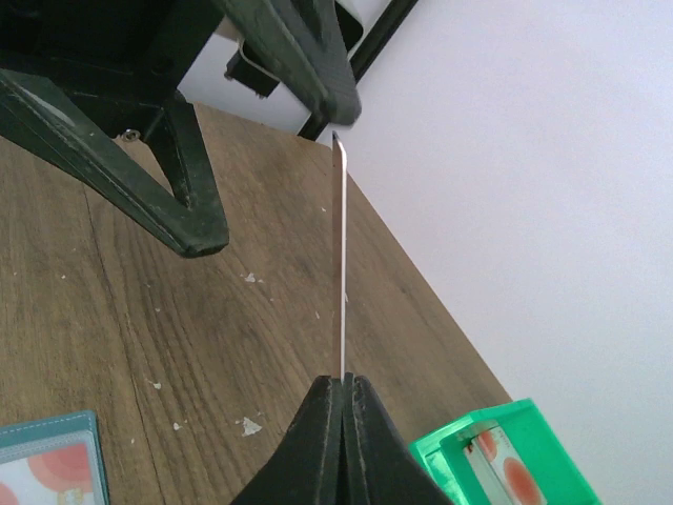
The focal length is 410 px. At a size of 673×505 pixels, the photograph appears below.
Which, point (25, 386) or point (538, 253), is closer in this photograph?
point (25, 386)

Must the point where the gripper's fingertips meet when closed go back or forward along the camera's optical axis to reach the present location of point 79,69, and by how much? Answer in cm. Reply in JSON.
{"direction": "forward", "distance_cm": 3.0}

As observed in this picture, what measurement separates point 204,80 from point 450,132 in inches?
16.80

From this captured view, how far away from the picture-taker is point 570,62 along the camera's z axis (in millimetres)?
582

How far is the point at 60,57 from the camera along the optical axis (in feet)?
0.403

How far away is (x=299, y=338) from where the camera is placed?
42.5cm

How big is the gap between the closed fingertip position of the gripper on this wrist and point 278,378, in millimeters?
293

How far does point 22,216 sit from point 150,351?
0.151 meters

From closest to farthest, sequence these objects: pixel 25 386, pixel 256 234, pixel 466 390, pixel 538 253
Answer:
pixel 25 386 < pixel 256 234 < pixel 466 390 < pixel 538 253

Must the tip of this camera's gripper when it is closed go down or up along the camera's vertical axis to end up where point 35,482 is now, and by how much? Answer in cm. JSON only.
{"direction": "down", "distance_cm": 8.6}

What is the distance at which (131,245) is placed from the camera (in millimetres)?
372

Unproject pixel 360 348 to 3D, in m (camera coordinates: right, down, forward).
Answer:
(0.030, 0.112, 0.476)

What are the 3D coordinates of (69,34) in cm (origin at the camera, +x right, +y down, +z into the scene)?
(-8.0, -6.6, 12.3)

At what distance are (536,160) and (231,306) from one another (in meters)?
0.493

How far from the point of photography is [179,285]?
0.374 metres

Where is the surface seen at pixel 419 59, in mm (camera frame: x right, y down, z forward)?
(155, -352, 744)

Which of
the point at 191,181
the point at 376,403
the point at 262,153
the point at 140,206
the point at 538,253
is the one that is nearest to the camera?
the point at 376,403

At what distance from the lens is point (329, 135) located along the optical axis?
2.887 ft

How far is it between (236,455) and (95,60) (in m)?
0.270

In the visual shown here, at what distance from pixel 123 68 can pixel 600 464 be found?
26.97 inches

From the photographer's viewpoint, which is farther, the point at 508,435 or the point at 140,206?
the point at 508,435

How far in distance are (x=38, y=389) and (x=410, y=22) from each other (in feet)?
2.595

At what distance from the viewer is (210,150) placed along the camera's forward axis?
569 mm

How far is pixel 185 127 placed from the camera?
0.145 m

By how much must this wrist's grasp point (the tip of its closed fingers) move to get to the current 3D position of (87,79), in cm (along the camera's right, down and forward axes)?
(-7.8, -8.8, 3.1)

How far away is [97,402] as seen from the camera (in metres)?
0.266

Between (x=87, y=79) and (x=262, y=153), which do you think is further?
(x=262, y=153)
